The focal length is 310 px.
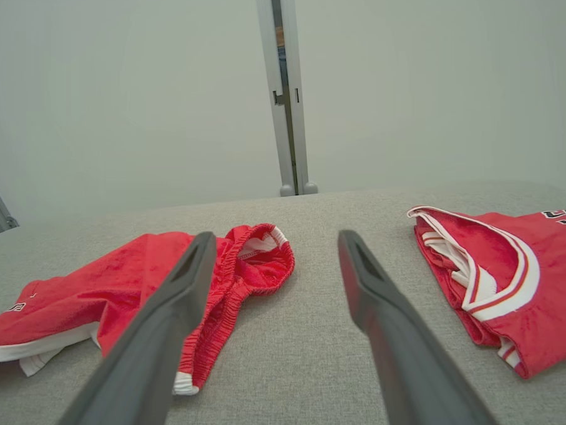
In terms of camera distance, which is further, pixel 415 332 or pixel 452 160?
pixel 452 160

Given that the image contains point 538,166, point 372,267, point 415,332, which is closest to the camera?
point 415,332

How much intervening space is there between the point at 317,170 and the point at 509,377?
714mm

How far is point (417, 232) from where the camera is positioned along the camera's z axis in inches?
14.27

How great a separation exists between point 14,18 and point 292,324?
1.04 m

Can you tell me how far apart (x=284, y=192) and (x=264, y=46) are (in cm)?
39.3

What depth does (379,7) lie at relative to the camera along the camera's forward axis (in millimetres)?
707

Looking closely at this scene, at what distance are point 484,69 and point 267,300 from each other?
78.7 centimetres

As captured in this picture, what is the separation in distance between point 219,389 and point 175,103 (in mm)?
777

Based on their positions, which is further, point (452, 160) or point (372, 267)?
point (452, 160)

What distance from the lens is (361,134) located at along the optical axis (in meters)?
0.84

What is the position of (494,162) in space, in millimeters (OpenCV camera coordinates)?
(562, -132, 845)

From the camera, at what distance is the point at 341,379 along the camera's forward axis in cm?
23.5

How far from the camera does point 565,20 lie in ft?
2.26

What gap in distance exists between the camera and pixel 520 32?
2.317 ft

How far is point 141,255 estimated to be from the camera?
316mm

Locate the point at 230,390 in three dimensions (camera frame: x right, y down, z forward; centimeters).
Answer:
(-4.1, 13.9, 23.5)

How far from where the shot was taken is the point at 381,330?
7.4 cm

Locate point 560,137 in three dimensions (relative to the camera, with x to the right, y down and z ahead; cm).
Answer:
(70.8, -19.2, 80.3)

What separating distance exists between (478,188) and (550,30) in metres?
0.52

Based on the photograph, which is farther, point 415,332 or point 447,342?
point 447,342

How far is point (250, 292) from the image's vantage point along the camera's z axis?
28.3cm

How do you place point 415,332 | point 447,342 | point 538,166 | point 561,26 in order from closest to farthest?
point 415,332
point 447,342
point 561,26
point 538,166
